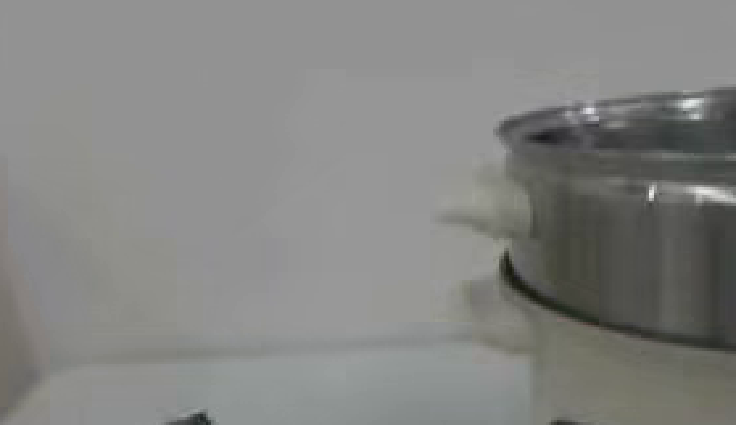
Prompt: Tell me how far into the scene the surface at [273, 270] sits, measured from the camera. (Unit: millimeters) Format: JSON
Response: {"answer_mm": 759}

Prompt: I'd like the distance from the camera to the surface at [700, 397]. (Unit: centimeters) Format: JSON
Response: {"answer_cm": 34.7}

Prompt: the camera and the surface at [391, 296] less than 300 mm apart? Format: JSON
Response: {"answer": false}

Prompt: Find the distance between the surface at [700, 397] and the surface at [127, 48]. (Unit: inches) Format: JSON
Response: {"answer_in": 21.6}

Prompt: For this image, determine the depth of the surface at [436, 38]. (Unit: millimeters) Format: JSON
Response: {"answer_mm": 713}

